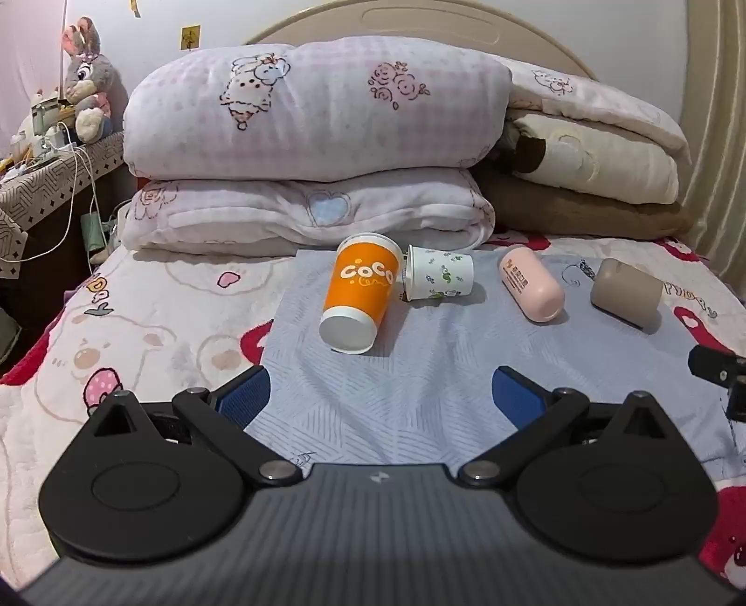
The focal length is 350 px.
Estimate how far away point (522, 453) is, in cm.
6.5
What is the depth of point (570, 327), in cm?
41.0
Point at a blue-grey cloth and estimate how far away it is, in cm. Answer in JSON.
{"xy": [415, 398], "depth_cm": 31.5}
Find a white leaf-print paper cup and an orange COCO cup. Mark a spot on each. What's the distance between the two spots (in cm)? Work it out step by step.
White leaf-print paper cup: pixel (433, 274), depth ≈ 41.8 cm
Orange COCO cup: pixel (369, 259), depth ≈ 39.9 cm
Offset across the image ≈ 8.0 cm
Depth offset = 41.8 − 39.9 = 1.9 cm
Straight-line distance = √(offset across the image² + depth offset²) = √(8.0² + 1.9²) = 8.2 cm
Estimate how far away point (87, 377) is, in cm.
29.9
